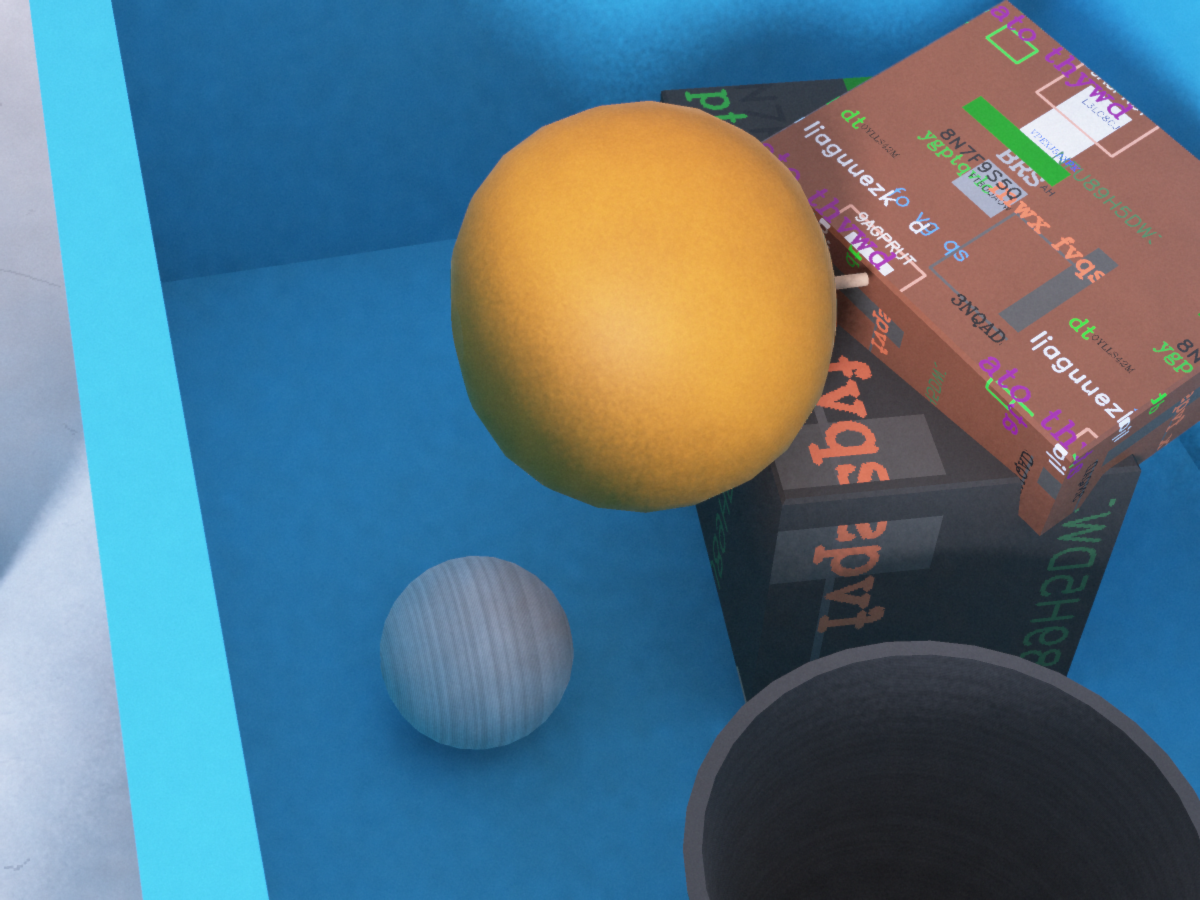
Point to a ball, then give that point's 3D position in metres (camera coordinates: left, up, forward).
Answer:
[476,652], at (0.024, -0.040, 0.378)

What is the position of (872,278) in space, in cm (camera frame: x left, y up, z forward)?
(-5.3, 3.3, 37.2)

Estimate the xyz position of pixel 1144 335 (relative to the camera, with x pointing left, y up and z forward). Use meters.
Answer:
(-0.103, 0.022, 0.364)

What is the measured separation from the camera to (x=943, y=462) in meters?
0.368

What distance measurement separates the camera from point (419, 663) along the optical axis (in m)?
0.381

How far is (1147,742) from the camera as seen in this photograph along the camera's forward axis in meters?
0.321

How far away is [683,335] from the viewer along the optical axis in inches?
12.62

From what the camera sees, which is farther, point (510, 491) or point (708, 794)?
point (510, 491)

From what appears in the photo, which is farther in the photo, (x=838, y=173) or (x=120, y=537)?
(x=838, y=173)

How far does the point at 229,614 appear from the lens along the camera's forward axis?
1.402 ft

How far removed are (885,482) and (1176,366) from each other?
0.191 ft

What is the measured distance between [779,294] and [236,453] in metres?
0.179

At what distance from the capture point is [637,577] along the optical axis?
43.9 cm

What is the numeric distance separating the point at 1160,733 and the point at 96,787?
0.741 feet

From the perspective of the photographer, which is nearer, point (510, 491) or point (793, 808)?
point (793, 808)

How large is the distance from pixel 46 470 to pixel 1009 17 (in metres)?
0.244

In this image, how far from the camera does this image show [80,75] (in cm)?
28.5

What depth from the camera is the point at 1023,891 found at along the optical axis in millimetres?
353
